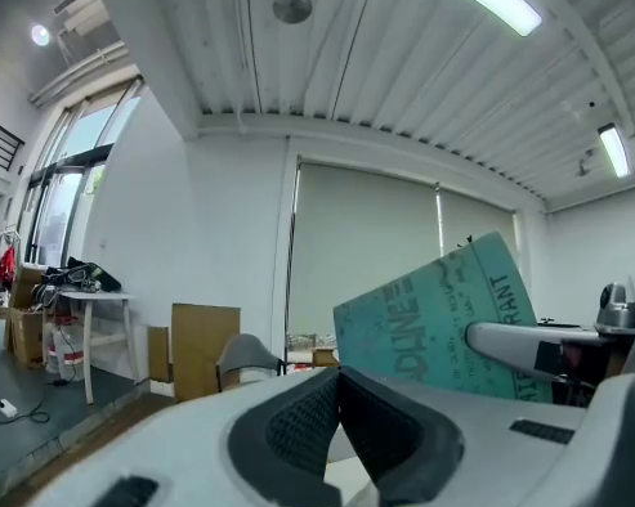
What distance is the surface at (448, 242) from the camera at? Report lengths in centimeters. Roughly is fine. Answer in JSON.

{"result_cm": 211}

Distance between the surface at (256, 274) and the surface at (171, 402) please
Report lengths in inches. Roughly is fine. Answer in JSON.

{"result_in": 52}

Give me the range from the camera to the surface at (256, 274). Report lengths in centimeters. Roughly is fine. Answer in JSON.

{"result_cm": 164}

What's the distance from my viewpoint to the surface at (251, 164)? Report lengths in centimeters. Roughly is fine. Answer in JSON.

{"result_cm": 185}

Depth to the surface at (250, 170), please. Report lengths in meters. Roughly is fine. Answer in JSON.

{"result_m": 1.83}

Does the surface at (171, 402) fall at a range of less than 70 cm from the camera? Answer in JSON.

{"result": false}

